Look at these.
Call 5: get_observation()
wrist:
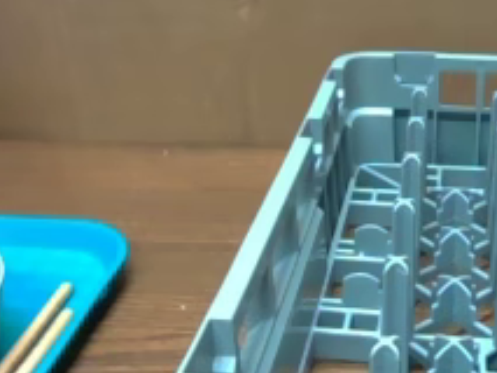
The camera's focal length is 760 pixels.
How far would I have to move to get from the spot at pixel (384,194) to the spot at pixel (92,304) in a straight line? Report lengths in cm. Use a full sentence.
As the crow flies, the spot at pixel (384,194) to the spot at pixel (92,304) is 20.2 centimeters.
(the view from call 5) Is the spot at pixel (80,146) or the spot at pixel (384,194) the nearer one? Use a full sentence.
Of the spot at pixel (80,146) and the spot at pixel (384,194), the shallower in depth is the spot at pixel (384,194).
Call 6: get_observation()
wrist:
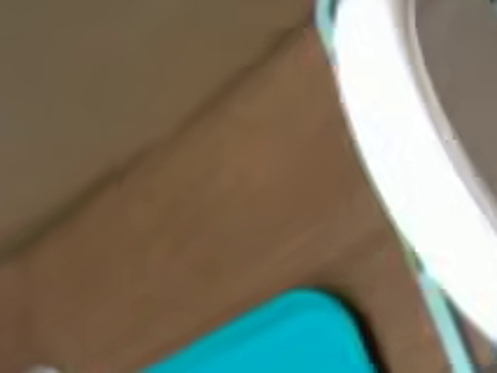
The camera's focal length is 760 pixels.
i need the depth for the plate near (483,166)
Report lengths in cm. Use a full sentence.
The range from the camera to the plate near (483,166) is 24.0 centimeters.
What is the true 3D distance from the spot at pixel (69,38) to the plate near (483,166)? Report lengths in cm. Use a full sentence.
As the crow flies, the spot at pixel (69,38) to the plate near (483,166) is 31.6 centimeters.
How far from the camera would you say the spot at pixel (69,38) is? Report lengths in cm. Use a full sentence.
The spot at pixel (69,38) appears at a camera distance of 48.6 centimeters.
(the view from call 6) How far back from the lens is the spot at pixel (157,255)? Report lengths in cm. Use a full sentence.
The camera sees the spot at pixel (157,255) at a depth of 64.3 centimeters.
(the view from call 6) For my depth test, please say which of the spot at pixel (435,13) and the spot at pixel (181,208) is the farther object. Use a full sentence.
Of the spot at pixel (435,13) and the spot at pixel (181,208), the more remote from the camera is the spot at pixel (181,208).
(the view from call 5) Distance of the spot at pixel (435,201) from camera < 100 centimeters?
Yep.
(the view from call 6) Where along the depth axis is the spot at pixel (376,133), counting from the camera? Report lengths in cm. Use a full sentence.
Looking through the camera, the spot at pixel (376,133) is about 24.0 centimeters away.
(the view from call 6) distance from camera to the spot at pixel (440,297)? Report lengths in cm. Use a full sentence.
The distance from the camera to the spot at pixel (440,297) is 34.3 centimeters.
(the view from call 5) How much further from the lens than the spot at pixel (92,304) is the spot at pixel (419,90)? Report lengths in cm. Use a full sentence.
With the spot at pixel (92,304) set to zero depth, the spot at pixel (419,90) sits at 9.9 centimeters.
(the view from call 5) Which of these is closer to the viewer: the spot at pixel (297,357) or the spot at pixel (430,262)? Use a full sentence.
In the comparison between the spot at pixel (297,357) and the spot at pixel (430,262), the closer to the camera is the spot at pixel (297,357).
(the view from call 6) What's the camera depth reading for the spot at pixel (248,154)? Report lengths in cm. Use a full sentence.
From the lens, the spot at pixel (248,154) is about 57.6 centimeters away.
